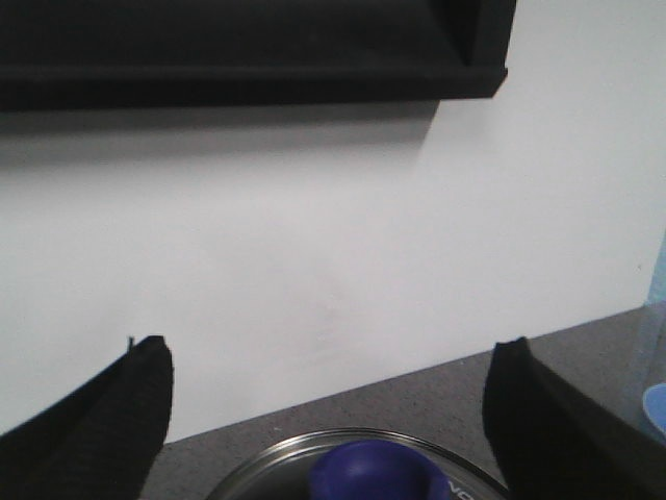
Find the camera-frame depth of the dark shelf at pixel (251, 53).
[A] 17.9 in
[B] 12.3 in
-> B
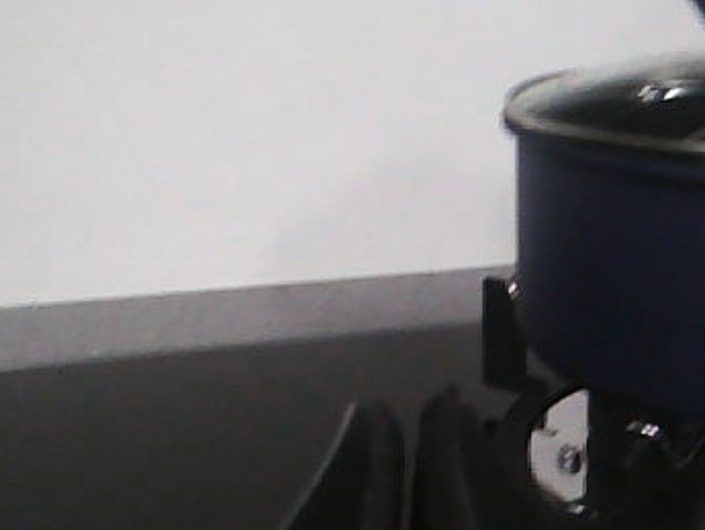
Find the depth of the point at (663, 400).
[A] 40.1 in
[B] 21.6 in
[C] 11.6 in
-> C
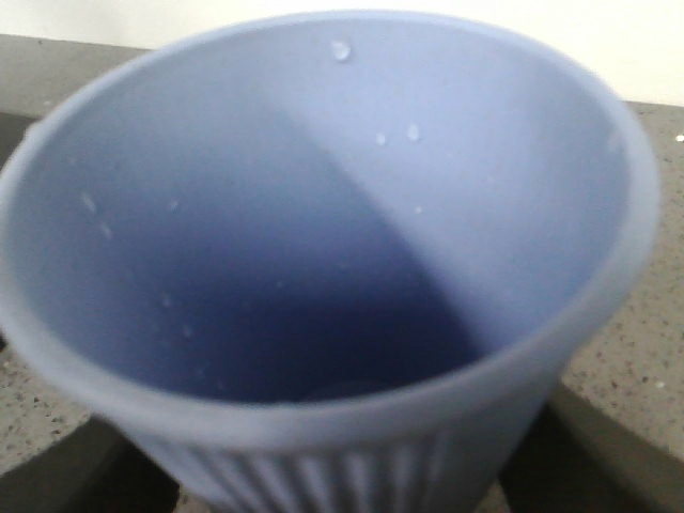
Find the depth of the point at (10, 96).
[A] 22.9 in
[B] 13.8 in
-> B
